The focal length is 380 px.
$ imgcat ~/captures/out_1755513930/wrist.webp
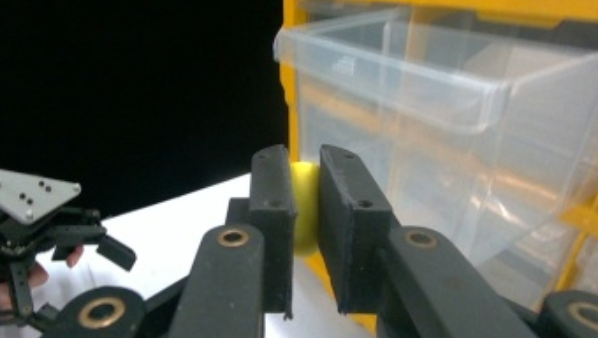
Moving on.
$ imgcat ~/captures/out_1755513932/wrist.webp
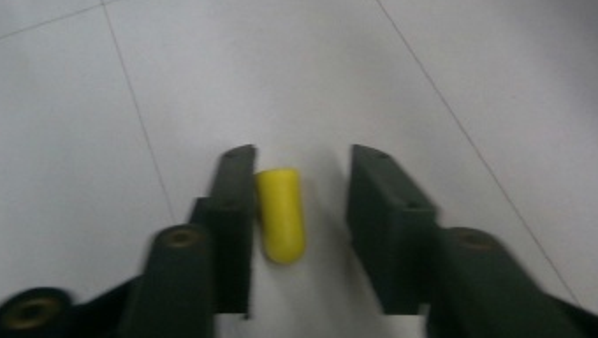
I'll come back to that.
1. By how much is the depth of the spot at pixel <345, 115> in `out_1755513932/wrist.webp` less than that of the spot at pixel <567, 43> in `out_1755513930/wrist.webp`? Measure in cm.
5 cm
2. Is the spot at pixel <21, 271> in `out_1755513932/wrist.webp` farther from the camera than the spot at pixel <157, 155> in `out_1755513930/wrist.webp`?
No
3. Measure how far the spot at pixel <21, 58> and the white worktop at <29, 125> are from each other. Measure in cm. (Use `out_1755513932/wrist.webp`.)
Approx. 3 cm
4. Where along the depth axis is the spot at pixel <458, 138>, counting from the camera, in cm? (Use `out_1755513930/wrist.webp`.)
Approx. 13 cm
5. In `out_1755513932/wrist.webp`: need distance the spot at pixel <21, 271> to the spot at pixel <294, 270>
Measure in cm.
Approx. 8 cm
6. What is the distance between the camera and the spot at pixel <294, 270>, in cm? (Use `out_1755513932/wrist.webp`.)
Approx. 11 cm
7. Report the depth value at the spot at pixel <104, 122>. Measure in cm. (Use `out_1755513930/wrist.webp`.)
Approx. 116 cm
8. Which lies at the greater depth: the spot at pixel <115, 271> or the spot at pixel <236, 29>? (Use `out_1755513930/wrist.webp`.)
The spot at pixel <236, 29>
